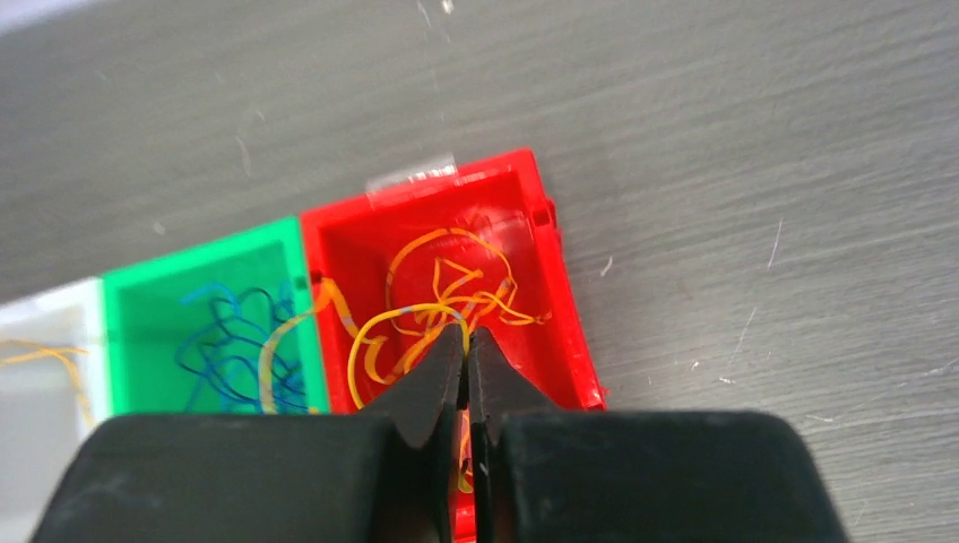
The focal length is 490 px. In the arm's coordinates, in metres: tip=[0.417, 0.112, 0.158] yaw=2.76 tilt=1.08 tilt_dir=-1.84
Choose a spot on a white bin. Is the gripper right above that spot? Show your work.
White bin: pixel (54, 319)
Where the gripper would land: (518, 354)
Gap right in the image: about -0.257 m
Gap up in the image: about 0.018 m
Image right, in the arm's axes = (cos(yaw), sin(yaw)) = (cos(2.76), sin(2.76)) = (-0.928, 0.372)
Image up, in the arm's axes = (-sin(yaw), cos(yaw)) = (-0.372, -0.928)
Move = gap right * image right + gap up * image up = -0.257 * (-0.928, 0.372) + 0.018 * (-0.372, -0.928) = (0.232, -0.112) m
Goal = tip + move = (0.417, 0.112) + (0.232, -0.112) = (0.649, 0.000) m
Distance to move = sqrt(0.232^2 + (-0.112)^2) = 0.258 m
Lined up (within 0.02 m)? 0.258 >= 0.02, so no
